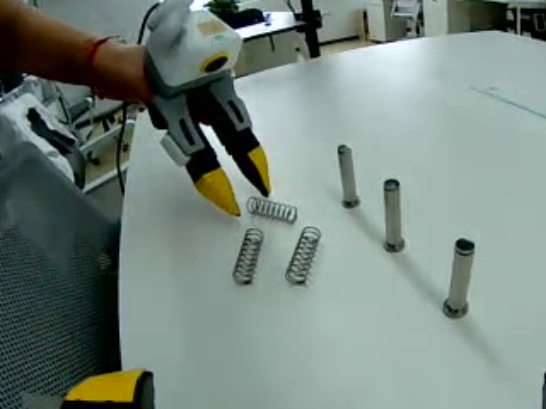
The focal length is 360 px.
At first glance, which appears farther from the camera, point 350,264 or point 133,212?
point 133,212

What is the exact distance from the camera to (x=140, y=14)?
3.86 metres

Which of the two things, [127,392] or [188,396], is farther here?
[188,396]

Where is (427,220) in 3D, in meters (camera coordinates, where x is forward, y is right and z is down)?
(0.285, 0.130, 0.014)

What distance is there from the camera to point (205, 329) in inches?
9.75

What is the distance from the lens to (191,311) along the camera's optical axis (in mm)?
266

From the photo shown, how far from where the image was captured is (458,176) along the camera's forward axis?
0.33 metres

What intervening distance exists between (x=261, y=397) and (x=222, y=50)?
0.26 m

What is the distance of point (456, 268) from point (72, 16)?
16.305 ft

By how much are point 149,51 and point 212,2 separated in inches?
123.43

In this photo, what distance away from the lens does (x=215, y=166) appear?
324mm

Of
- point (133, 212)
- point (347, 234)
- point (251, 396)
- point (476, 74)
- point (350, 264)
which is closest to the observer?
point (251, 396)

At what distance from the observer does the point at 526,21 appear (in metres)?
2.92

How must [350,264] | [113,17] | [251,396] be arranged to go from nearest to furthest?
[251,396]
[350,264]
[113,17]

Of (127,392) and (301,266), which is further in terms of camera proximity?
(301,266)

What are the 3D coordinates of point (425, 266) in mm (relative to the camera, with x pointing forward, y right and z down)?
(245, 111, 46)

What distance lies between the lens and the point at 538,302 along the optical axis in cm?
18.6

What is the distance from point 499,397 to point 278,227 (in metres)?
0.23

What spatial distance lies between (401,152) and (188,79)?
247 millimetres

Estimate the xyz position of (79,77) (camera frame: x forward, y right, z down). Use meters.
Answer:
(0.321, -0.209, -0.129)

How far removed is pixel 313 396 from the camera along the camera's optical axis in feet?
0.61

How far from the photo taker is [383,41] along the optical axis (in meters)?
4.44

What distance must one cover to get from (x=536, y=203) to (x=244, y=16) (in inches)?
90.81
